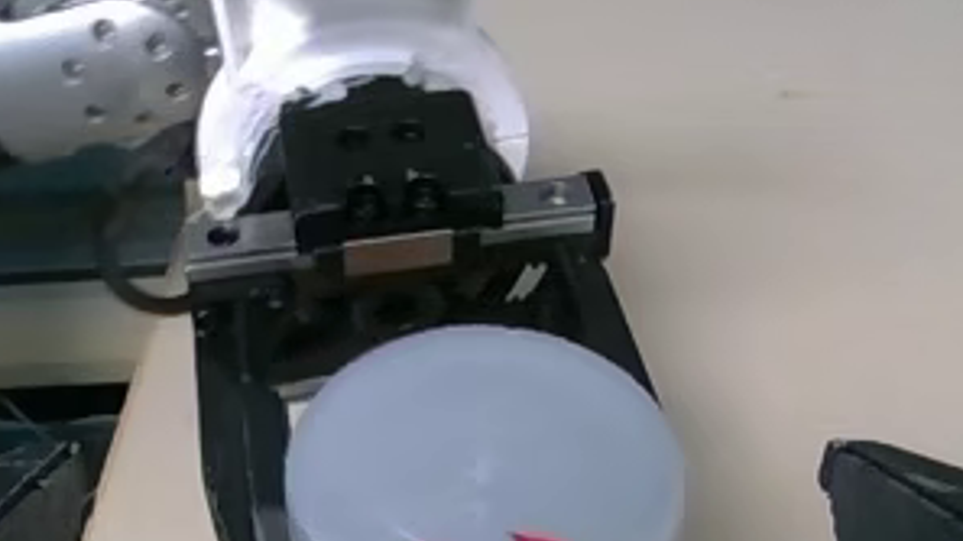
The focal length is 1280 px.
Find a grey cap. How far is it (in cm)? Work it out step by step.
Pixel: (484, 477)
Opposite edges: (286, 495), (682, 495)
Size in pixels = 682 - 286 = 396 px
Real size ≈ 4.7 cm
Distance = focal length · real size / size in pixels = 1280 · 4.7 / 396 = 15.2 cm
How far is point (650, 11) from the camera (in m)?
0.563
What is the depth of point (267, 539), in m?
0.189
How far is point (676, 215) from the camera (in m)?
0.443
